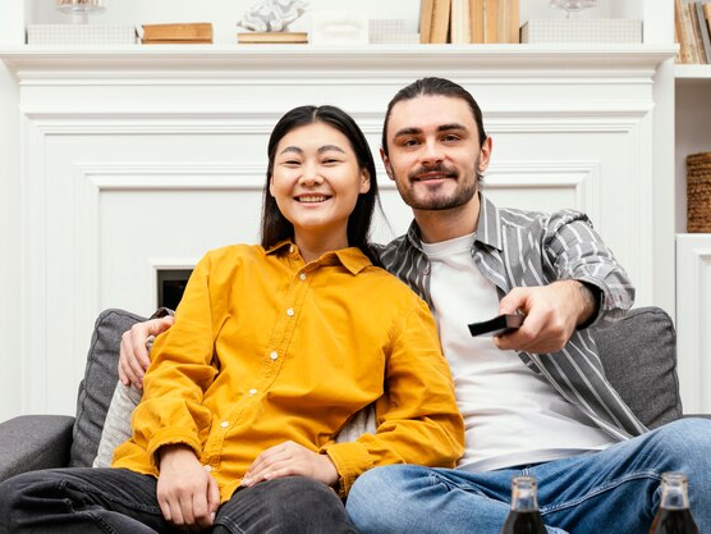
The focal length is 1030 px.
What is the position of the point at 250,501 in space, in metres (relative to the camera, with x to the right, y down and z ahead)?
(-0.16, 0.35, 1.54)

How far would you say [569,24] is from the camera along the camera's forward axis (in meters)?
2.77

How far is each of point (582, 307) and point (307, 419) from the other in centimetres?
50

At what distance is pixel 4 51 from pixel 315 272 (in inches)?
50.5

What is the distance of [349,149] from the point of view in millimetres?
1962

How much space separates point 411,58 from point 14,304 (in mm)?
1272

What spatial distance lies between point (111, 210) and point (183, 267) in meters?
0.25

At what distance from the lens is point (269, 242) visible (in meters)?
2.02

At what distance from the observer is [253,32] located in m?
2.78

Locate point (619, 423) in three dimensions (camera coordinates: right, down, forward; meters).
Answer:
(0.47, 0.28, 1.82)

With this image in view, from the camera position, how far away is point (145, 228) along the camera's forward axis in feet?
9.20

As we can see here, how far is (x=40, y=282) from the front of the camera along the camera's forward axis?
2.76 m

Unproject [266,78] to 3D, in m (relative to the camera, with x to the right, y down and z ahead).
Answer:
(-0.24, -0.50, 2.76)

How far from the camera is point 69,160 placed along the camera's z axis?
2769 mm

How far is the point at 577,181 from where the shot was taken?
2782mm

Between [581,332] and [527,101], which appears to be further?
[527,101]

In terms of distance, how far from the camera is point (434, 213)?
1.93 metres

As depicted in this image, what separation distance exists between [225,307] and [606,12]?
1792mm

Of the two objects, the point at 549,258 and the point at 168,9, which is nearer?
the point at 549,258

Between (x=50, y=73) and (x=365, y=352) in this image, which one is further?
(x=50, y=73)

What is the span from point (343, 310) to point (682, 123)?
1.76 metres
